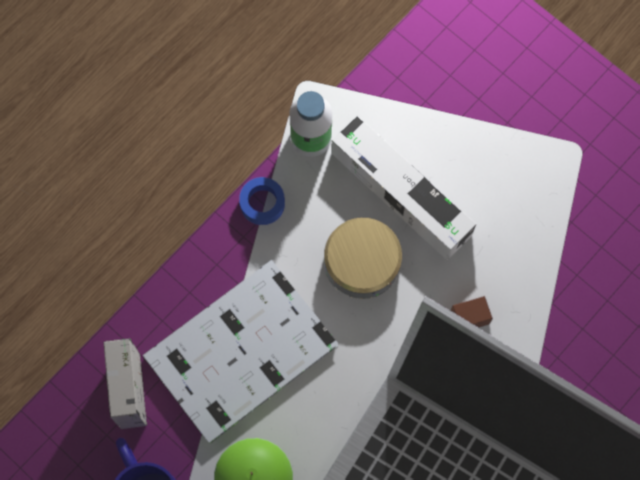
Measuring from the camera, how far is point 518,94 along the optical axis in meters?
1.572

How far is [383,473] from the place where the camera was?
1.435 m

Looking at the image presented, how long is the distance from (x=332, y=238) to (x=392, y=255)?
6.8cm

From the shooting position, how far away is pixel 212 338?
1477mm

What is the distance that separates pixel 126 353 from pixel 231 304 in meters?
0.141

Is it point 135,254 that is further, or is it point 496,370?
point 135,254

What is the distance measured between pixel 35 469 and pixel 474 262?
1.725ft

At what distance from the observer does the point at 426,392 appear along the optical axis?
144.2 centimetres

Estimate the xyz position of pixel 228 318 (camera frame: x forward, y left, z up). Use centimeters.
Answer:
(148.3, 9.9, -8.5)

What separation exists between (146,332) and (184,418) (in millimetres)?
104

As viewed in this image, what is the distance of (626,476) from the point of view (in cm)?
134.5

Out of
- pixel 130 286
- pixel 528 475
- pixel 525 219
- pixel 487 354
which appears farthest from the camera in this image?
pixel 130 286

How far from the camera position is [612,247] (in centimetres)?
152.0

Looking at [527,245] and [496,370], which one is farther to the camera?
[527,245]

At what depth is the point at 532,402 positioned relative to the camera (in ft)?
4.382

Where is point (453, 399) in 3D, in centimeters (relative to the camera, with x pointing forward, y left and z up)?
(142.1, -13.9, -16.6)

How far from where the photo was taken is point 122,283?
2.408 m
